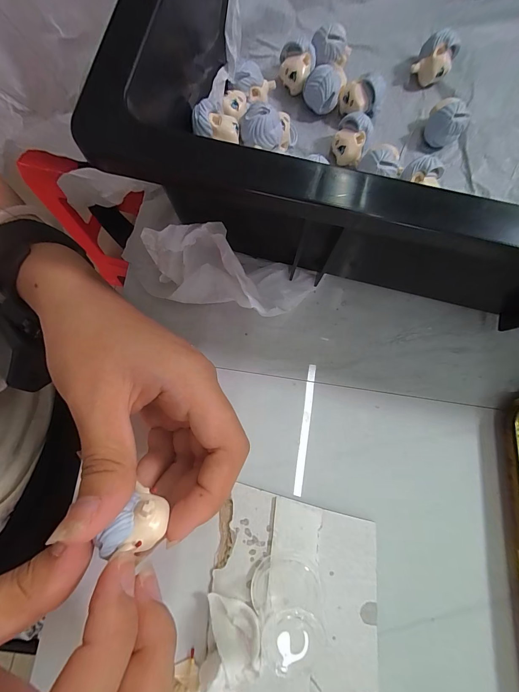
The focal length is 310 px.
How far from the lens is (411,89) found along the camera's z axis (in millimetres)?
214

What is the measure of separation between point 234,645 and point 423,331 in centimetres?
20.2

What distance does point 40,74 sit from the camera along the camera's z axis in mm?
258

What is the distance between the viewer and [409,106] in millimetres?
209

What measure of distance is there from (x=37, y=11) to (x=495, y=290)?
0.380 meters

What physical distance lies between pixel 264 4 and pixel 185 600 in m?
0.365

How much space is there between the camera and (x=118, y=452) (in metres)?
0.119

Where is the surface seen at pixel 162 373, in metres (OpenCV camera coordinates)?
(-0.041, 0.012, 0.128)

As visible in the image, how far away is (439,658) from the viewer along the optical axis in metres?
0.164

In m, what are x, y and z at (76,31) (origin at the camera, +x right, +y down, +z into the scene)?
(-0.136, -0.233, 0.227)

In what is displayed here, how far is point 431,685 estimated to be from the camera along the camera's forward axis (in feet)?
0.531

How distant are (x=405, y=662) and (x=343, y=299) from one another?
0.203m

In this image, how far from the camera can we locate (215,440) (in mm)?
126

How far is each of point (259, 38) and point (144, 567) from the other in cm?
30.6

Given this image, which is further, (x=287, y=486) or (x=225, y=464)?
(x=287, y=486)

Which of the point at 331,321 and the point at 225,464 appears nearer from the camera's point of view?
the point at 225,464

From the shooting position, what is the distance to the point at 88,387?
0.125 metres

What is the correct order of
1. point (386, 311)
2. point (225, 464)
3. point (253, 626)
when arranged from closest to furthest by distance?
point (225, 464), point (253, 626), point (386, 311)

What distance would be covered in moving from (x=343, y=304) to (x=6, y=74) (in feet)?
1.171

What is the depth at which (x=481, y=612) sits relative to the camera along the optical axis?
0.549ft

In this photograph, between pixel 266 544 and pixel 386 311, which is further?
pixel 386 311

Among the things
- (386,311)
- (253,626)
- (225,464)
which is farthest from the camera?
(386,311)

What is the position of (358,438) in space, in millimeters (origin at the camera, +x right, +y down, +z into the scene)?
(59, 55, 183)
